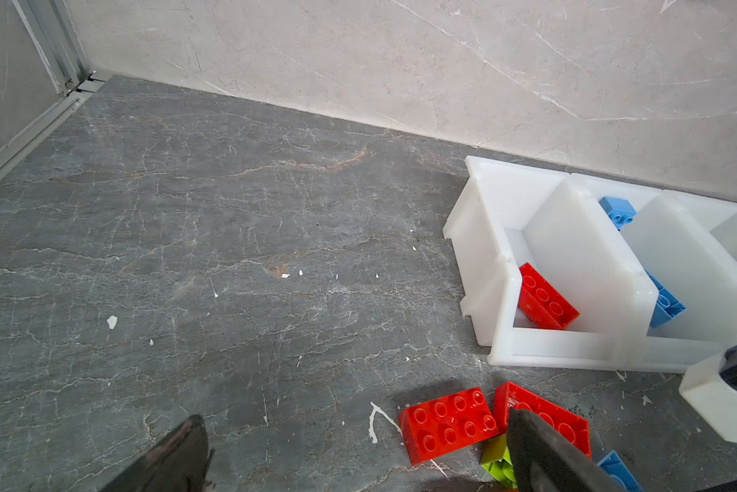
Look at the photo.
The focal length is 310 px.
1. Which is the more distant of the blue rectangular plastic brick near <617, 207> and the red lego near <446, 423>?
The blue rectangular plastic brick
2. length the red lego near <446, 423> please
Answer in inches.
Approximately 2.6 in
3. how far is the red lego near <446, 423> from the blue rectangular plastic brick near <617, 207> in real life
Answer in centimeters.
Approximately 29.5 cm
